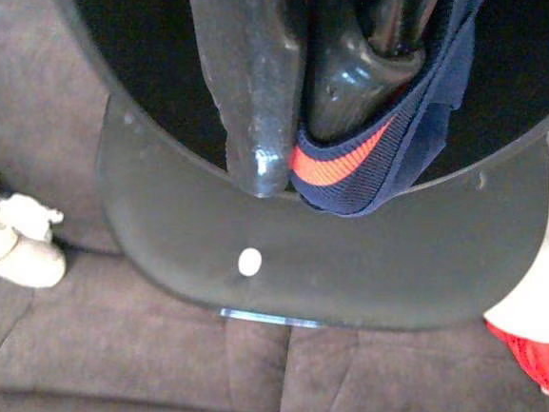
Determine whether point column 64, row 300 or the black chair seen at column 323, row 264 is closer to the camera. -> the black chair seen at column 323, row 264
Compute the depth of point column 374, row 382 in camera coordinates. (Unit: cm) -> approximately 76.9 centimeters
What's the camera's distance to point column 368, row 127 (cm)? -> approximately 6.2 centimeters
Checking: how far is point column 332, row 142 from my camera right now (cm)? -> approximately 6.6 centimeters
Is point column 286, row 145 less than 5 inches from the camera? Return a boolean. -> true
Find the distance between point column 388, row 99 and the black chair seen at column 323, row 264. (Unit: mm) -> approximately 257 millimeters
